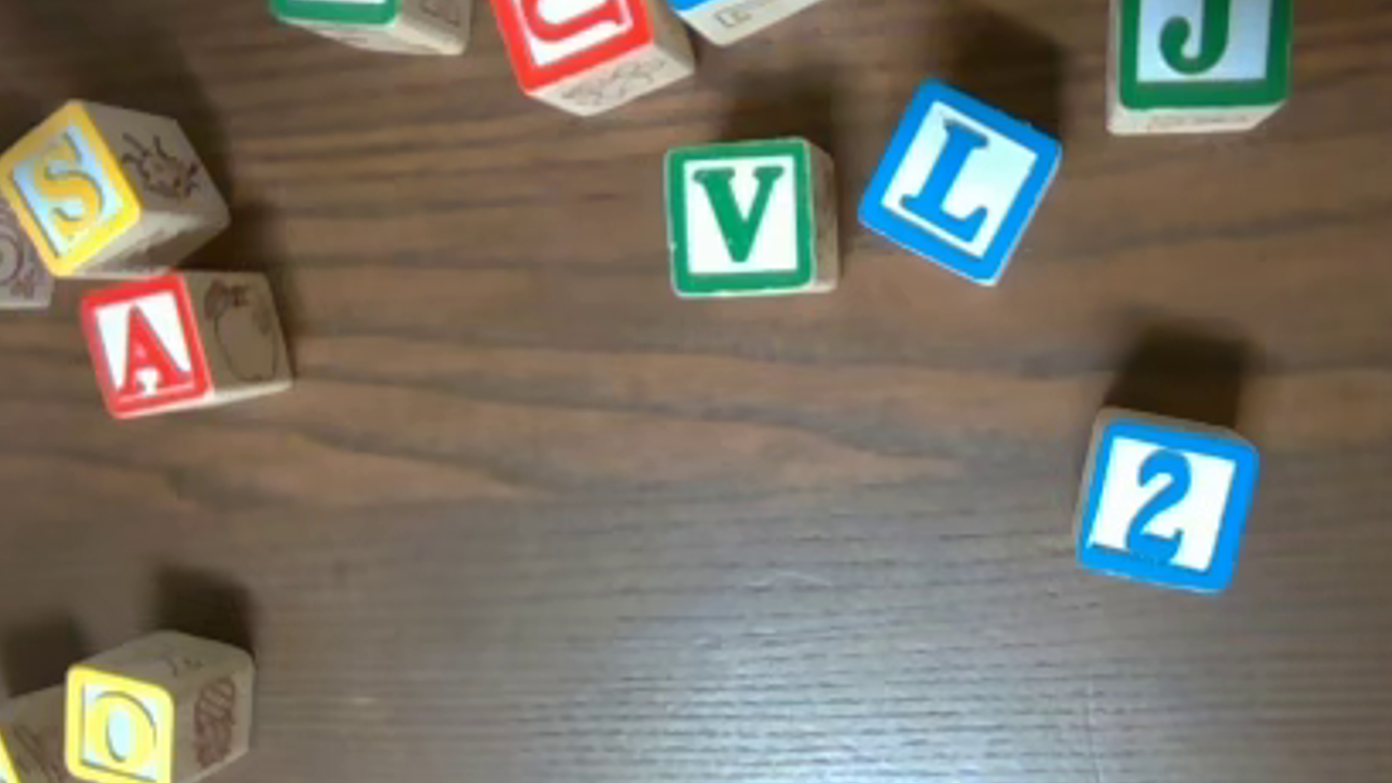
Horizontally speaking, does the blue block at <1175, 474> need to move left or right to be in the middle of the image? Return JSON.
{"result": "left"}
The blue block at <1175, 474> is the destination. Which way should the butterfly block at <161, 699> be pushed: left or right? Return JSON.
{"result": "right"}
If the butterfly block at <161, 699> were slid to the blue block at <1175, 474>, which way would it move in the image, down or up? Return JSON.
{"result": "up"}
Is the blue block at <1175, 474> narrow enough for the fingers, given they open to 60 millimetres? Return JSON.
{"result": true}
